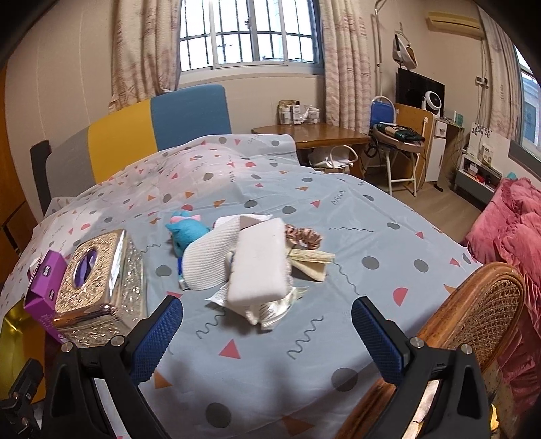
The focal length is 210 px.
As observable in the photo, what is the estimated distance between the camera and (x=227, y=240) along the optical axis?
0.948 feet

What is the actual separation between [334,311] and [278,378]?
0.385ft

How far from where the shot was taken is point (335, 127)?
117.5 cm

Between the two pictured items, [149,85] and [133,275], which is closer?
[133,275]

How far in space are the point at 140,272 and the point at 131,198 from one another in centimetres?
47.5

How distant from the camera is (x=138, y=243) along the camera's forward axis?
0.400m

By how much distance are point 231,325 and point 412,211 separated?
0.486 metres

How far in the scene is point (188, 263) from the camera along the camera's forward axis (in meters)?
0.294

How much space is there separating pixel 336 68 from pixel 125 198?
4.718ft

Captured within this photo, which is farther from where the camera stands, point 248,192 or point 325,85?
point 325,85

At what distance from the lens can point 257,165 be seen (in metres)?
0.651

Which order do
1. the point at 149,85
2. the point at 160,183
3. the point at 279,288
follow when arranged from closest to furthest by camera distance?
the point at 279,288
the point at 160,183
the point at 149,85

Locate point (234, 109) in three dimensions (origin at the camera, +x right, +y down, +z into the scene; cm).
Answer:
(-20.1, -81.1, 114.9)

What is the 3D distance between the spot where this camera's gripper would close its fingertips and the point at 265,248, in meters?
0.092

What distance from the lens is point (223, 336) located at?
0.794 feet

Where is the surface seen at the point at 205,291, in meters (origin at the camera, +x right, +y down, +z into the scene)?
(-0.093, 0.085, 0.303)

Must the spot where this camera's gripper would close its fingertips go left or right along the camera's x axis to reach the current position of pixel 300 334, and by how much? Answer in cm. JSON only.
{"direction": "right", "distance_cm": 4.2}

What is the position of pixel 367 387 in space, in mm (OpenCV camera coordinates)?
(114, 169, 164)

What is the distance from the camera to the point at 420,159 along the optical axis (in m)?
1.416

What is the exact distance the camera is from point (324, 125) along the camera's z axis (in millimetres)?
1237

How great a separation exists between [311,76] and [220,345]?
1643 mm

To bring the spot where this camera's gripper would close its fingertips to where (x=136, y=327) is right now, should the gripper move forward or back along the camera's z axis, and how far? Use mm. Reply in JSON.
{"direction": "back", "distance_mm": 57}

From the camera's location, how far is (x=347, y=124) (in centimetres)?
121.4

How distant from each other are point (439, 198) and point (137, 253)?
2265 mm

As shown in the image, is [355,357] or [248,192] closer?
[355,357]

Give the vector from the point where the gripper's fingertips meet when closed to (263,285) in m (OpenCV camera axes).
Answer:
(-0.003, 0.009, 0.059)

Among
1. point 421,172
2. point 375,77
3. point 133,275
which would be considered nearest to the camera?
point 133,275
